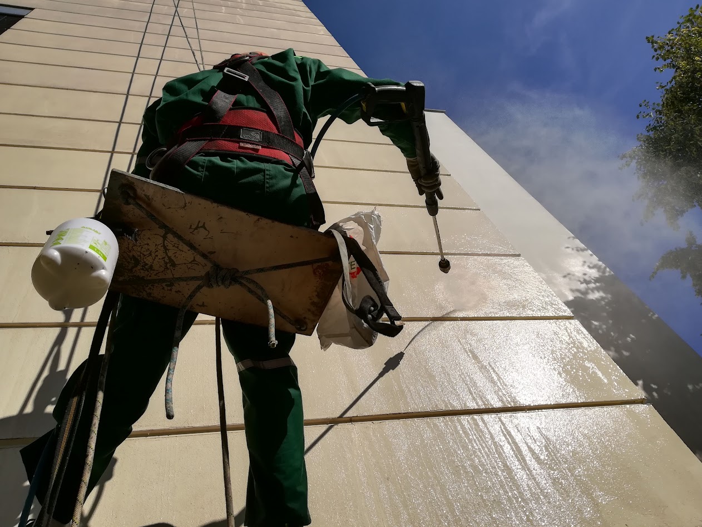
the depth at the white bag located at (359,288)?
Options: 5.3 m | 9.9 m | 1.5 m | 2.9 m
1.5 m
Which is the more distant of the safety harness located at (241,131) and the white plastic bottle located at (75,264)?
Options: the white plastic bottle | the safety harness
the safety harness
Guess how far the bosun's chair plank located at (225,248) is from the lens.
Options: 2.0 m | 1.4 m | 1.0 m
1.4 m
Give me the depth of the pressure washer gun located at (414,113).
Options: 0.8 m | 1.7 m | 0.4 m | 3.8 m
1.7 m
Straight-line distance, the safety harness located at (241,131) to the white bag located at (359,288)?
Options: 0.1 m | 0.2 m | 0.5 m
0.5 m
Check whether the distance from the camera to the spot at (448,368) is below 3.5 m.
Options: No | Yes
Yes
